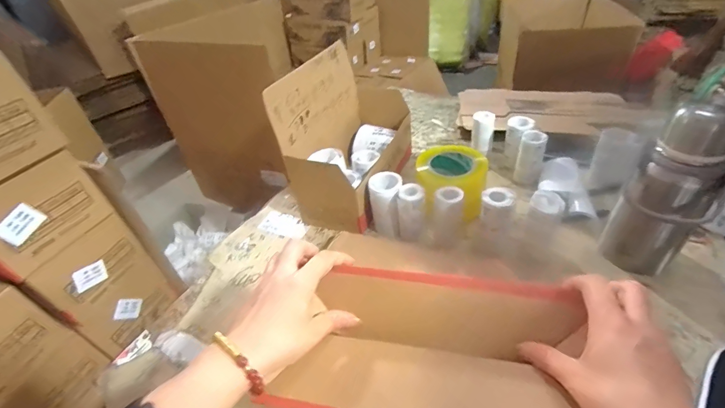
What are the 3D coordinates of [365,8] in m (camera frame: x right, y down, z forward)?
(0.013, -0.936, 1.696)

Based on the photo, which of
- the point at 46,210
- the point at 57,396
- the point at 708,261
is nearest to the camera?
the point at 46,210

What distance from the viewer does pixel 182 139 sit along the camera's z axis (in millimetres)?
1342

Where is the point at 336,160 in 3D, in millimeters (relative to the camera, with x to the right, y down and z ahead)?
(-48, -80, 660)

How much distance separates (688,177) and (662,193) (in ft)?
0.10

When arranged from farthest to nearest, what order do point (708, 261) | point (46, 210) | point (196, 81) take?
1. point (196, 81)
2. point (708, 261)
3. point (46, 210)

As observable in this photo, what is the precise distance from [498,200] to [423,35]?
1481 millimetres

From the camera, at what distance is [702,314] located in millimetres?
463

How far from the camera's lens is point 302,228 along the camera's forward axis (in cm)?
69.3

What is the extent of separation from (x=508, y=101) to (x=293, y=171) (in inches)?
30.33

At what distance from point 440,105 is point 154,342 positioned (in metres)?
1.03

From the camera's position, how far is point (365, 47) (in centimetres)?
167.8

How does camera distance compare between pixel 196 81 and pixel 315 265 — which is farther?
pixel 196 81

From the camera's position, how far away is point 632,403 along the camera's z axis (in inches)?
8.69

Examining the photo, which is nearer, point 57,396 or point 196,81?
point 57,396

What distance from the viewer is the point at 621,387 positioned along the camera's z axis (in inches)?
9.01

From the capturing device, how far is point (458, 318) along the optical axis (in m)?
0.32

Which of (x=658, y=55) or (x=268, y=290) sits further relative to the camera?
(x=658, y=55)

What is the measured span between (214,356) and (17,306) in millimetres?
306

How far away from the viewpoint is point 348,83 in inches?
30.42

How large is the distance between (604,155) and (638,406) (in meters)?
0.60

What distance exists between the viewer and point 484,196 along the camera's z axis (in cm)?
55.1

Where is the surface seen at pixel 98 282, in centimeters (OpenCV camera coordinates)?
(-37.0, 11.0, 50.2)
